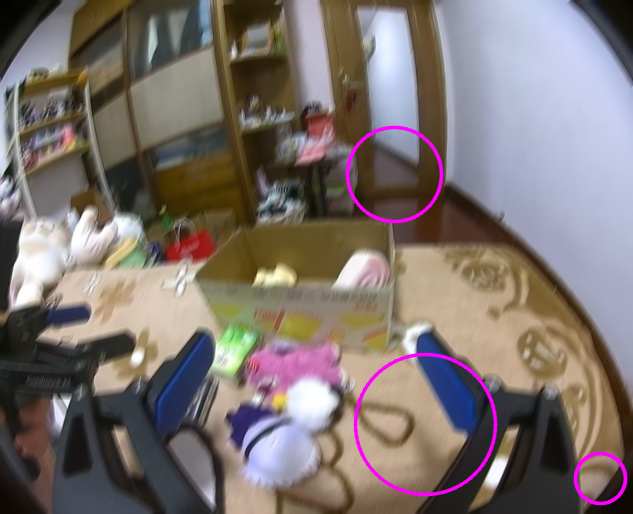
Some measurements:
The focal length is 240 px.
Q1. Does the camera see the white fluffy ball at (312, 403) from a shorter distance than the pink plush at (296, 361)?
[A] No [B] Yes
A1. B

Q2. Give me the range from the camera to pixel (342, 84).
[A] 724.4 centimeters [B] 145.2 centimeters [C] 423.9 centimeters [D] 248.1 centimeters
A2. B

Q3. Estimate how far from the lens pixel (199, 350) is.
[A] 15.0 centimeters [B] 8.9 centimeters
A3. B

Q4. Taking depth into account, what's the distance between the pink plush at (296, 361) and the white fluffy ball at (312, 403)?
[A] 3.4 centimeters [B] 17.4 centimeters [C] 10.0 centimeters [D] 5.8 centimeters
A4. D

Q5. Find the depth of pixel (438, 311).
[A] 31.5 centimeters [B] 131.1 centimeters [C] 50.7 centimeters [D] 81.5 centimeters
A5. A

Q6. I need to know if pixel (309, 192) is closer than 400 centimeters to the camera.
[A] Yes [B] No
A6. A

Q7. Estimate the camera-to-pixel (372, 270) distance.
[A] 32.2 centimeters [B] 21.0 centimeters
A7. A

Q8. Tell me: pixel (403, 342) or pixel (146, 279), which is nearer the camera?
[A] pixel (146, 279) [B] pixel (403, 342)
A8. B

